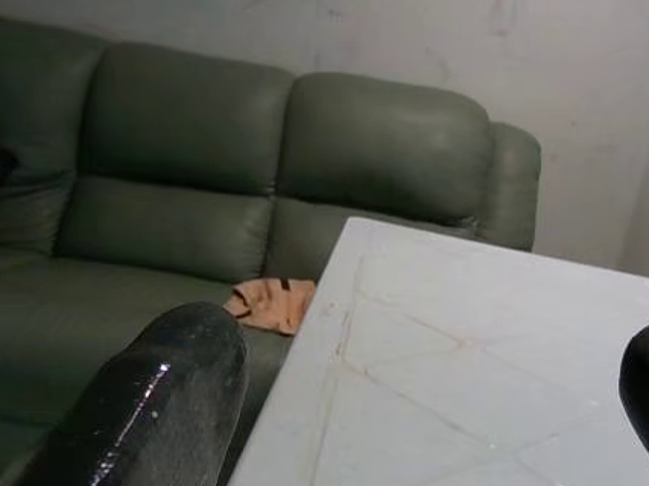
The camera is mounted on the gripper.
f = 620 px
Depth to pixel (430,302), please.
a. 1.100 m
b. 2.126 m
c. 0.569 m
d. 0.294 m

c. 0.569 m

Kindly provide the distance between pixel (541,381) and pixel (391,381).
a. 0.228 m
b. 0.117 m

b. 0.117 m

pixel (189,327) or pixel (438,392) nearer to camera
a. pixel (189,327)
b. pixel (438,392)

a. pixel (189,327)

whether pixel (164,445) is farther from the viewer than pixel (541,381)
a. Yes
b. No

b. No

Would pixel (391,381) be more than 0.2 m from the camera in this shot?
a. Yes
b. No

a. Yes

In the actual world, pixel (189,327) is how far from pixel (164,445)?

0.023 m

